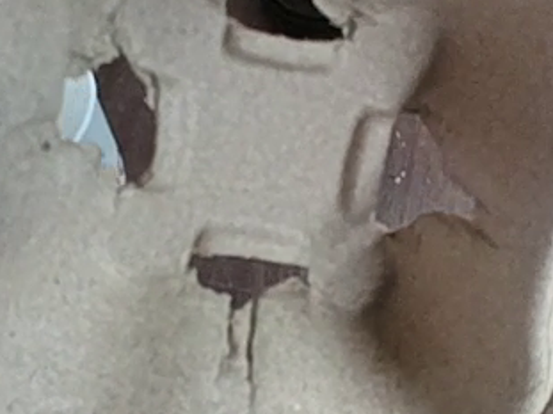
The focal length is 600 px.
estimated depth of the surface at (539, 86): 77 mm
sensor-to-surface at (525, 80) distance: 79 mm
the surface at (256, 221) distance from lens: 108 mm
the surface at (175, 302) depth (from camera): 103 mm
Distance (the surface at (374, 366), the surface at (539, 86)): 53 mm
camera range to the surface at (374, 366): 99 mm
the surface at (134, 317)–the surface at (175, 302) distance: 8 mm
